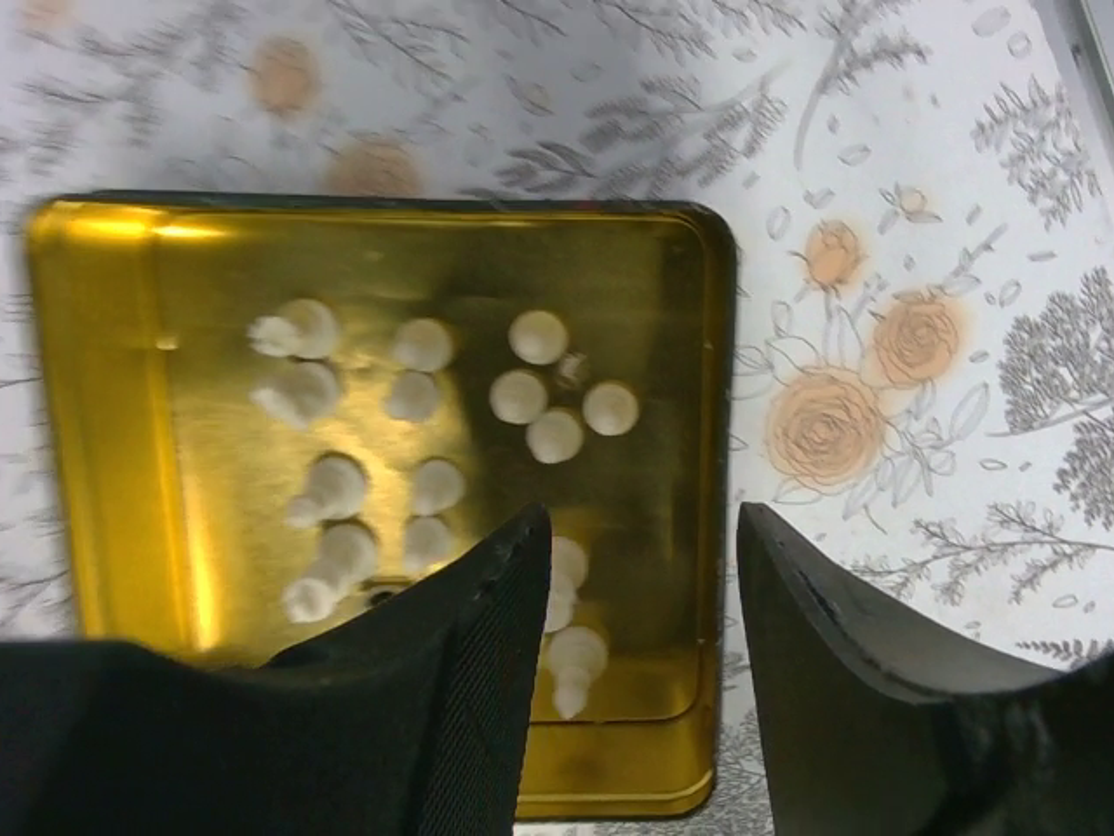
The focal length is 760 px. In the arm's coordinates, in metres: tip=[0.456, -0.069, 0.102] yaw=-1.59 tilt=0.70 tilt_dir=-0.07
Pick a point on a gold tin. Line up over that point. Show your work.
Gold tin: pixel (96, 438)
Spot straight below the gripper: (635, 435)
Gap right in the image ≈ -0.143 m
Gap up in the image ≈ 0.007 m
Image right, in the arm's axes = (cos(yaw), sin(yaw)) = (cos(-1.59), sin(-1.59)) = (-0.019, -1.000)
Image up, in the arm's axes = (-sin(yaw), cos(yaw)) = (1.000, -0.019)
Move = gap right × image right + gap up × image up = -0.143 × (-0.019, -1.000) + 0.007 × (1.000, -0.019) = (0.010, 0.143) m
New position = tip + move = (0.456, -0.069) + (0.010, 0.143) = (0.466, 0.074) m
Length of the move = √(0.010² + 0.143²) = 0.143 m
Lined up to begin with (within 0.02 m)? 0.143 ≥ 0.02, so no
